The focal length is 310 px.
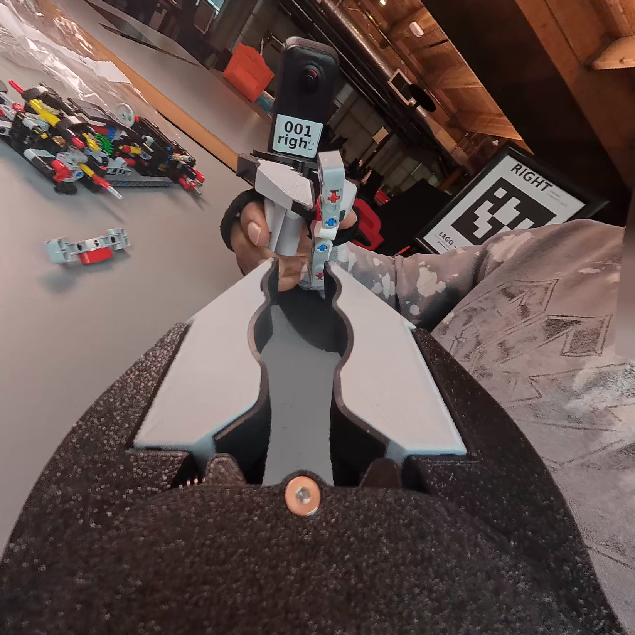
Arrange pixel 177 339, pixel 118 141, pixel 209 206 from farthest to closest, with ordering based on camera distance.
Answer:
1. pixel 209 206
2. pixel 118 141
3. pixel 177 339

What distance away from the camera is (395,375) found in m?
0.082

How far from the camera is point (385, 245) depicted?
1181 millimetres

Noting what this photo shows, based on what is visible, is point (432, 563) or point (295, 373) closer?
point (432, 563)

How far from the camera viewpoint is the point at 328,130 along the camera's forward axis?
3.953 meters

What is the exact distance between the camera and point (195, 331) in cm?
9.2

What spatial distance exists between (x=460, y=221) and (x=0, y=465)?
875 mm

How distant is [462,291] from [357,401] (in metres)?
0.393

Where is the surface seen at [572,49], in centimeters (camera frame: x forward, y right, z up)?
(316.7, 264.3, 280.6)

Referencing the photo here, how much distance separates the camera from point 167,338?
0.089m

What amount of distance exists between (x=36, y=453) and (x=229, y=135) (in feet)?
2.371

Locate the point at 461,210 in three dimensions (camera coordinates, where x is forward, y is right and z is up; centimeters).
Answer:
(78.2, 36.0, 27.4)

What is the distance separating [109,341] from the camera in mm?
190

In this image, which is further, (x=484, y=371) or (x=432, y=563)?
(x=484, y=371)

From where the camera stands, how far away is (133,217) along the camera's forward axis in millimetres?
289

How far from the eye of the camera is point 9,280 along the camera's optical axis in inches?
6.69

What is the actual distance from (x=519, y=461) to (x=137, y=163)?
1.429 ft

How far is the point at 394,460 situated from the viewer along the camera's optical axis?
0.217 ft

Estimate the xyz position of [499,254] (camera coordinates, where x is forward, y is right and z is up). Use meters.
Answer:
(0.376, 0.215, 0.077)

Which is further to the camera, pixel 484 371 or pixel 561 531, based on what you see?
pixel 484 371

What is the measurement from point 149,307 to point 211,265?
0.111 m

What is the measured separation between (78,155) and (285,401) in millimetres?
275

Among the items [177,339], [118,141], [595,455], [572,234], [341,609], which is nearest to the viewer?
[341,609]
